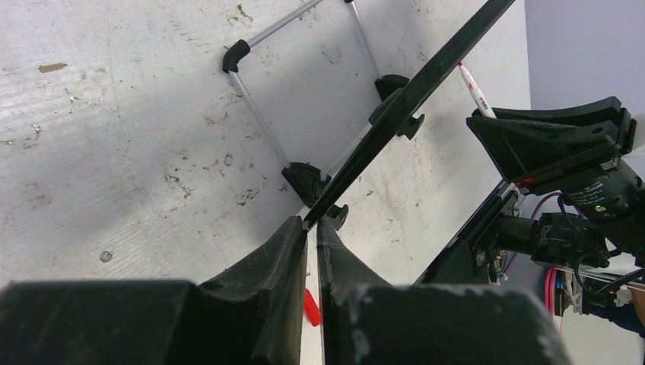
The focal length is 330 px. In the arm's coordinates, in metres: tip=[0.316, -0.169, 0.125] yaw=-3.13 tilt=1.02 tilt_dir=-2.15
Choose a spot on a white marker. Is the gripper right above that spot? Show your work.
White marker: at (475, 91)
Going straight down, the gripper lands at: (206, 197)
Gap right in the picture ≈ 0.254 m
Gap up in the picture ≈ 0.098 m
Picture right, in the arm's axes = (cos(yaw), sin(yaw)) = (cos(-3.13), sin(-3.13)) = (-1.000, -0.012)
Picture up, in the arm's axes = (-sin(yaw), cos(yaw)) = (0.012, -1.000)
Move = gap right * picture right + gap up * picture up = 0.254 * (-1.000, -0.012) + 0.098 * (0.012, -1.000) = (-0.253, -0.101) m
Target = tip + move = (0.316, -0.169) + (-0.253, -0.101) = (0.063, -0.270) m
Length of the move = sqrt((-0.253)^2 + (-0.101)^2) = 0.272 m
Lined up (within 0.02 m)? 0.272 >= 0.02, so no
